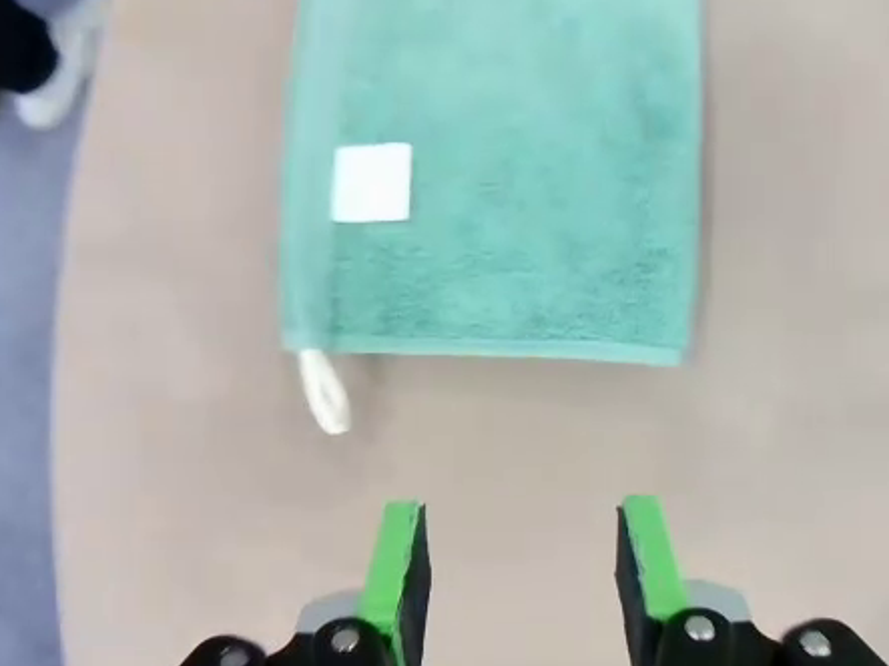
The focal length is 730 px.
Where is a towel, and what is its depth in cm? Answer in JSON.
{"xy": [508, 115], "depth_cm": 29.2}
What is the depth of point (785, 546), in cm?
31.5
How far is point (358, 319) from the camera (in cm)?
28.2
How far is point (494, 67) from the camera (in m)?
0.294
